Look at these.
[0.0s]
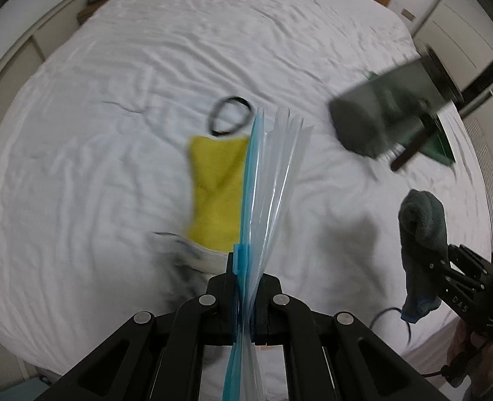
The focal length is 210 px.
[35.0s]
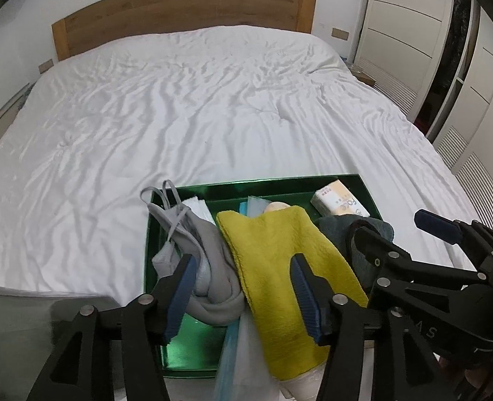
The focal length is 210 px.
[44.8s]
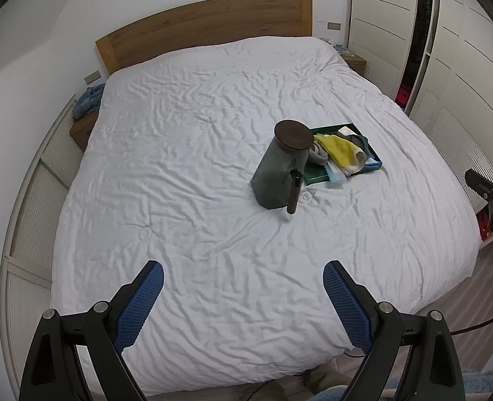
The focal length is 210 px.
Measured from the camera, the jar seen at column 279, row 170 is 46.3 centimeters away.
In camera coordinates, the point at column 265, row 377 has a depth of 34.8 centimeters.
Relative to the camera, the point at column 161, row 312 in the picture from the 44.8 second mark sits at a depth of 42.1 centimeters.
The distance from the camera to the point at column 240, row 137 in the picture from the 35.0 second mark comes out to 36.0 centimeters.
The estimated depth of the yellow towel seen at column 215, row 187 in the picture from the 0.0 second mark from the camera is 24.0 centimeters.
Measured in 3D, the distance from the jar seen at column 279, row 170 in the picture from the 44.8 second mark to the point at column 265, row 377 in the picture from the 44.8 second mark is 48.7 centimeters.
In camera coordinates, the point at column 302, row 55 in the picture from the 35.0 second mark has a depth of 68.9 centimeters.
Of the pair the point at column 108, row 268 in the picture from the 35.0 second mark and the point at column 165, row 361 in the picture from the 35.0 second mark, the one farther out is the point at column 108, row 268 in the picture from the 35.0 second mark.
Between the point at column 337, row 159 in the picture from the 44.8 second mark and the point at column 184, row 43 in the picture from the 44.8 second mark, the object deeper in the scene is the point at column 184, row 43 in the picture from the 44.8 second mark.
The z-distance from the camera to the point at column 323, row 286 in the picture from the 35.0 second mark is 8.9 centimeters.
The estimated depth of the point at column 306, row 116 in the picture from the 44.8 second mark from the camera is 74.7 centimeters.
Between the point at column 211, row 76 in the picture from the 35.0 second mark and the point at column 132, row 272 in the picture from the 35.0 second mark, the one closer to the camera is the point at column 132, row 272 in the picture from the 35.0 second mark.
